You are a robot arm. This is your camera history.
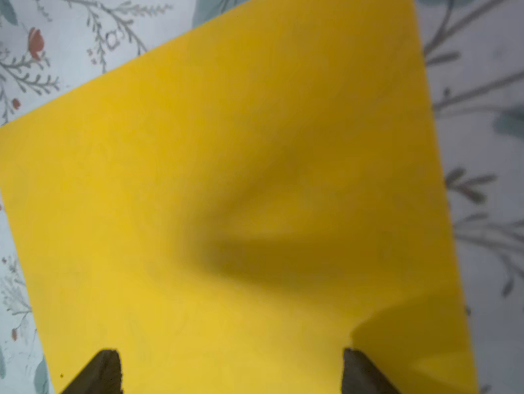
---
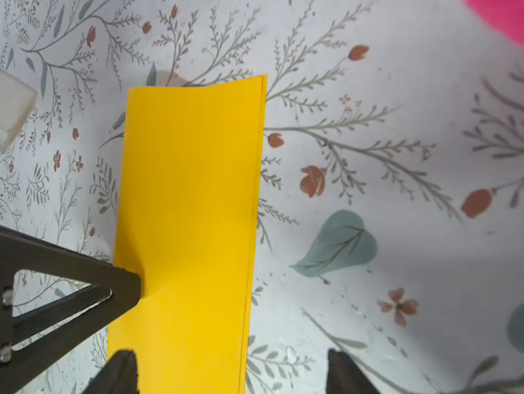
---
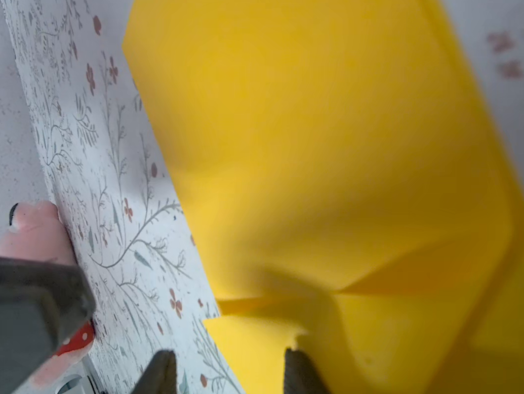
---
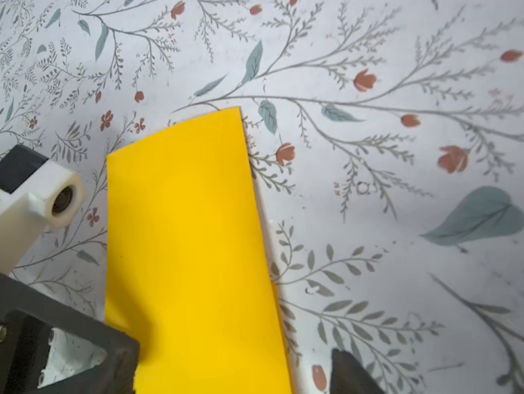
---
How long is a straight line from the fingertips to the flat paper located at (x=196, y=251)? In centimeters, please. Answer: The distance separating the flat paper located at (x=196, y=251) from the fingertips is 10.0 centimeters.
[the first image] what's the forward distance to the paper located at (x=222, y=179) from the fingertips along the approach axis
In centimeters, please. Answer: Depth-wise, along the approach, the paper located at (x=222, y=179) lies in front of the fingers by 3.4 centimeters.
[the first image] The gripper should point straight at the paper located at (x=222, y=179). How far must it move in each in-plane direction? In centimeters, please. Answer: Before approaching the paper located at (x=222, y=179), the arm must first move 0.2 centimeters to the left and 4.0 centimeters up.
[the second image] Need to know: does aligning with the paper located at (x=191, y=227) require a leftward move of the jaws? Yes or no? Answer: Yes
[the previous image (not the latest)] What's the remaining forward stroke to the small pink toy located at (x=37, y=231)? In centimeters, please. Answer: The fingertips would come level with the small pink toy located at (x=37, y=231) after a forward move of 27.5 centimeters.
